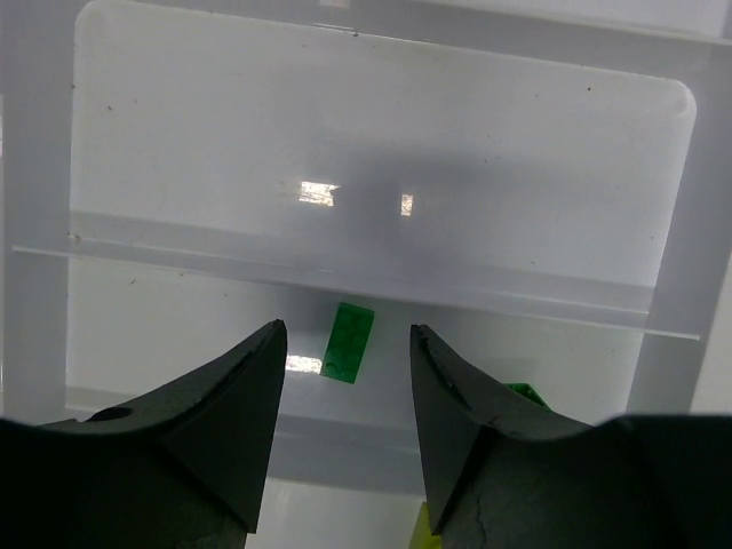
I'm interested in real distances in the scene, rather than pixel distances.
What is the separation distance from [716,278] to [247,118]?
0.19 metres

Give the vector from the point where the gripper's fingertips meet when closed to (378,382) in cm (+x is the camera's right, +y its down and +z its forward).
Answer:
(1.2, 3.0, 5.5)

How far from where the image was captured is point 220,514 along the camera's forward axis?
85 millimetres

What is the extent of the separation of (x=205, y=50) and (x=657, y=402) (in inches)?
9.39

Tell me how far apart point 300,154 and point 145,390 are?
128mm

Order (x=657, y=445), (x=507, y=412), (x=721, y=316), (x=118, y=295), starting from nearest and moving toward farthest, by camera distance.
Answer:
(x=657, y=445)
(x=507, y=412)
(x=721, y=316)
(x=118, y=295)

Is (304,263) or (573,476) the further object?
(304,263)

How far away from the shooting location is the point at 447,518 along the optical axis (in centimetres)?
8.5

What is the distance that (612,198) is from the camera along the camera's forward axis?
0.19m

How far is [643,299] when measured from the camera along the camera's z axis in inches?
7.84

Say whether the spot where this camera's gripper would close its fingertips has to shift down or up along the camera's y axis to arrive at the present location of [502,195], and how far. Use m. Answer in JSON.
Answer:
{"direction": "up", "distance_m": 0.053}

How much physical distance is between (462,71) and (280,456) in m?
0.19

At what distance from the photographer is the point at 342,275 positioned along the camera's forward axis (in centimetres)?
19.6

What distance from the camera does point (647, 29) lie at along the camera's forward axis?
0.18 m

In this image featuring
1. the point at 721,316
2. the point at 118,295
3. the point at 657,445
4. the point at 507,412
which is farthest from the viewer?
the point at 118,295

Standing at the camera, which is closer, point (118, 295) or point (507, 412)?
point (507, 412)

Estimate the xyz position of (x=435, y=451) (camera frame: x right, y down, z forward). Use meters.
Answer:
(0.016, 0.038, 0.098)

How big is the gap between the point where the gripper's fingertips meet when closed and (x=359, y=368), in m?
0.06

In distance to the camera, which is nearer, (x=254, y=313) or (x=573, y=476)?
(x=573, y=476)

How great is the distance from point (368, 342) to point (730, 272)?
0.463 ft

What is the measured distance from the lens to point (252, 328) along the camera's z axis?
200 mm

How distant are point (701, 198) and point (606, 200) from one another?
0.122 ft

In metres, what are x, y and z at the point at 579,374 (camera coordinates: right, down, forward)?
(0.099, 0.045, 0.204)

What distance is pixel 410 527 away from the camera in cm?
21.7

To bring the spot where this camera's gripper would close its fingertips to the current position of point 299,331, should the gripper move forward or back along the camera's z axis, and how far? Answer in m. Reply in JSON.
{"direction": "forward", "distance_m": 0.051}

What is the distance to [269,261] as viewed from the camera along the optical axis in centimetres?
19.5

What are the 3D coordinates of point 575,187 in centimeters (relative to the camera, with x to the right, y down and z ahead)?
(9.0, -3.9, 19.0)
